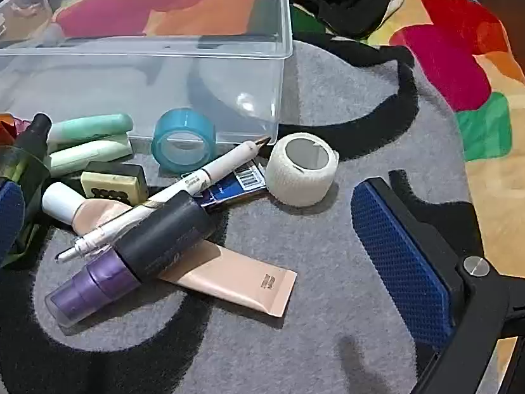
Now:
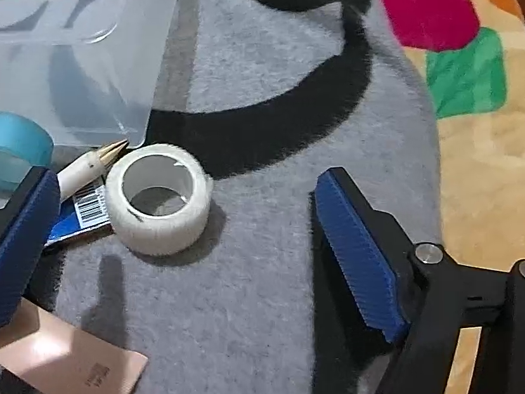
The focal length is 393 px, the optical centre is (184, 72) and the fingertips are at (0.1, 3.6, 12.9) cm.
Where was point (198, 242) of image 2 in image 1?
[325, 198]
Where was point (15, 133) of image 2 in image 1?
[198, 124]
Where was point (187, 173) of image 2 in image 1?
[323, 149]
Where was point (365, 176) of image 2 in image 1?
[421, 163]
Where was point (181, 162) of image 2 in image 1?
[318, 143]
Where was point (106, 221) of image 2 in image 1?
[262, 185]
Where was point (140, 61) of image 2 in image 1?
[279, 85]
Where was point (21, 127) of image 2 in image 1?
[202, 121]
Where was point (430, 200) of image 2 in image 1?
[463, 182]
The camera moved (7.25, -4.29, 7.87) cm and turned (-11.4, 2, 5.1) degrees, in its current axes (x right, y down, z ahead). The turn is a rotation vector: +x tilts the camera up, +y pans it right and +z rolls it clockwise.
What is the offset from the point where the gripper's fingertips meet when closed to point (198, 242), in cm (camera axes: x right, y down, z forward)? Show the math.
Same point in image 1: (325, 198)
Lens distortion: large, but it mostly cancels out here
Corrected for the turn = (325, 198) rotated by (11.4, -2, -5.1) degrees = (311, 103)
Parallax in y = 103 - 242 = -139 px
Pixels from centre = 103 - 72 = 31 px
Depth = (focal length * move down - pixels from centre * move ahead) / parallax = (393 * (-4.29) - 31 * 7.87) / (-139) = (-1685.97 - 243.97) / (-139) = -1929.94 / (-139) = 13.9 cm
Right of the camera ≈ 0.6 cm
Down from the camera ≈ 6.4 cm
From the fingertips = (right, down, depth) - fingertips = (0.6, 6.4, 13.9) - (0.1, 3.6, 12.9) = (0.5, 2.8, 1.0) cm
Between the fingers? no
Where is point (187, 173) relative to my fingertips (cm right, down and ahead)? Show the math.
Same point in image 1: (323, 149)
Lens distortion: too large to triangulate
Depth ≈ 14.2 cm
Right of the camera = (x - centre x) * depth / focal length = (187 - 184) * 14.2 / 393 = 0.1 cm
Down from the camera = (y - centre y) * depth / focal length = (173 - 72) * 14.2 / 393 = 3.6 cm
From the fingertips = (right, down, depth) - fingertips = (0.1, 3.6, 14.2) - (0.1, 3.6, 12.9) = (0.0, 0.0, 1.3) cm
Between the fingers? maybe
